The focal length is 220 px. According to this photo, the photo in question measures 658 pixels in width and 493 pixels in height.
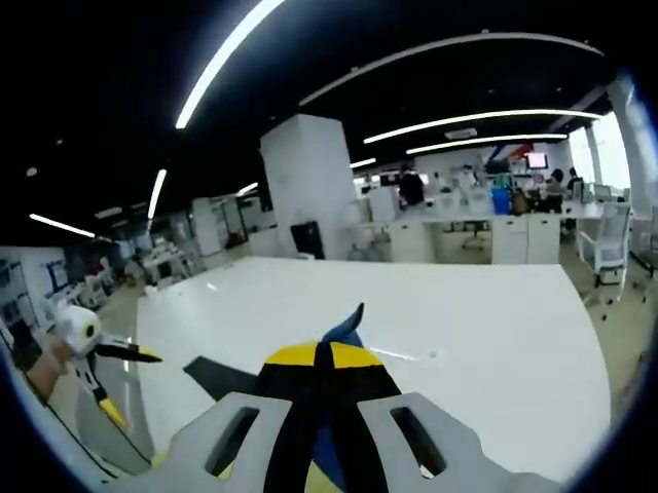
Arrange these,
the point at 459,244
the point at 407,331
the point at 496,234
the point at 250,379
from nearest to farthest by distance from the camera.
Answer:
the point at 250,379 → the point at 407,331 → the point at 496,234 → the point at 459,244

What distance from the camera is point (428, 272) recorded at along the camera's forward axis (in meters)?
0.854

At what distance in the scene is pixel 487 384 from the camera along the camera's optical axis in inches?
10.47

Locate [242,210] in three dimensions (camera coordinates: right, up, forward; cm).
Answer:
(-299.6, 132.5, 744.3)

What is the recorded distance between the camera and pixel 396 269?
979 millimetres

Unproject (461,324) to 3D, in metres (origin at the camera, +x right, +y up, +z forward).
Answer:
(0.368, -0.210, 0.479)

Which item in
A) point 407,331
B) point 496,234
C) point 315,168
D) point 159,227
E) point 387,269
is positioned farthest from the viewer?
point 159,227

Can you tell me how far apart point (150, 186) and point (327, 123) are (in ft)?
14.850

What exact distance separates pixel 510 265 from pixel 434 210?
2098mm

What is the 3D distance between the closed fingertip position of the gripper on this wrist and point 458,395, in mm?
357

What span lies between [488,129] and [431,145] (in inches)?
82.35

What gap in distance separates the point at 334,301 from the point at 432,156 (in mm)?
7981

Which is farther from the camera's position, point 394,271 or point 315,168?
point 315,168

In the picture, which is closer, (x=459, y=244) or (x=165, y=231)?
(x=459, y=244)

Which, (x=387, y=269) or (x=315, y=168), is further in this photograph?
(x=315, y=168)

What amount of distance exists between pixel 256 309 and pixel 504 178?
6.205 meters

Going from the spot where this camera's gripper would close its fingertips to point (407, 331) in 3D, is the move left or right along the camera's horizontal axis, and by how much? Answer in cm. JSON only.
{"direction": "right", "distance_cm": 21.3}

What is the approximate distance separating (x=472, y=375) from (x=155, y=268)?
627.4 cm

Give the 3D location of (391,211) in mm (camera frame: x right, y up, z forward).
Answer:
(771, 413, 2436)

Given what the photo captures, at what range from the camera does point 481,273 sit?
2.276ft

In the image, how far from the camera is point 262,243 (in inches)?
102.28

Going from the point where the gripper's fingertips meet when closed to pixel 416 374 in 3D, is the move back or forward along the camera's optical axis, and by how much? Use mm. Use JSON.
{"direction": "forward", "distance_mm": 244}

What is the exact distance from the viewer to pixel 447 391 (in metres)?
0.297

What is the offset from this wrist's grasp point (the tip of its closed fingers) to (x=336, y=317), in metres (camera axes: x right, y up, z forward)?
(0.028, -0.179, 0.562)

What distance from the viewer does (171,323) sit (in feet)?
2.666

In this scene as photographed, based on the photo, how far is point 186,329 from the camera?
2.436 ft

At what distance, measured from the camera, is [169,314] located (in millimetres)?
912
